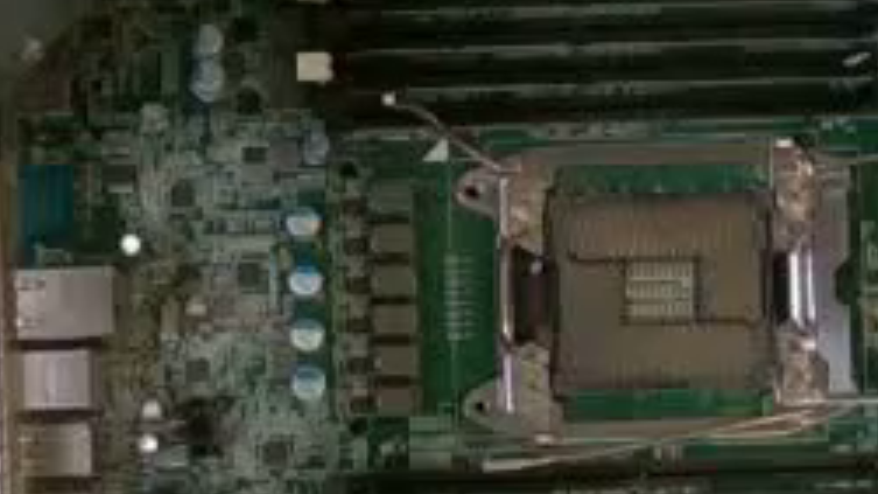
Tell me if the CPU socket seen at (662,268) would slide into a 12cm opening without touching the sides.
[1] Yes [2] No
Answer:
1
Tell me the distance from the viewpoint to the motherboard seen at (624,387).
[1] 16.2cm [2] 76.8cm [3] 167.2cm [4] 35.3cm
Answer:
4
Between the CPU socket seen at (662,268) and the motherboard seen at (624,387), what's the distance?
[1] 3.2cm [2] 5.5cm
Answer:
1
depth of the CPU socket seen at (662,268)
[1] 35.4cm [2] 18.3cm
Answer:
1
